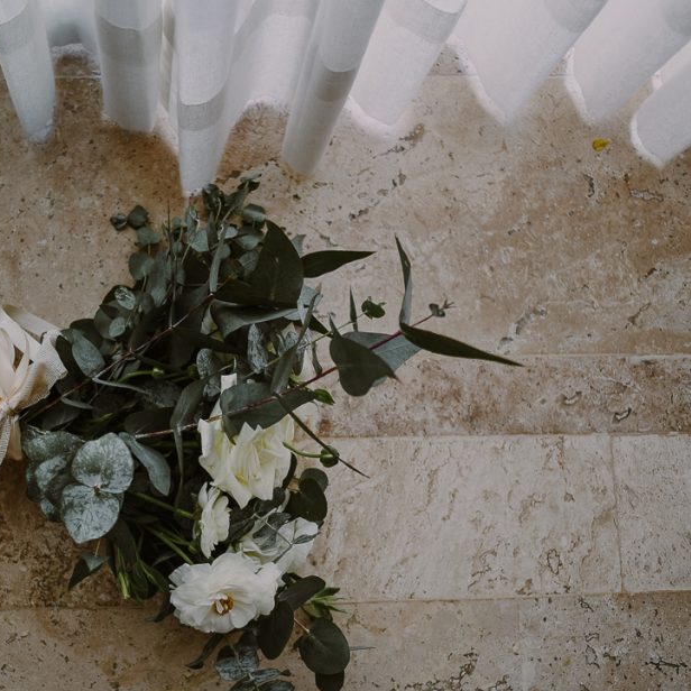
The bridal bouquet is how far from the camera? Roughly is fine.
Answer:
Estimated at 841 mm.
Confirm or deny: the white flower blossom at x=246, y=457 is wider than 43 mm. True or false?
Answer:
True.
Please tell me the depth of the white flower blossom at x=246, y=457 as seen from the camera. Roughly is fine.
Answer:
That's 824 mm.
Kindly provide the distance between the bridal bouquet at x=173, y=431 and the white flower blossom at x=246, y=457. Roughly is fine.
Answer:
roughly 57 mm
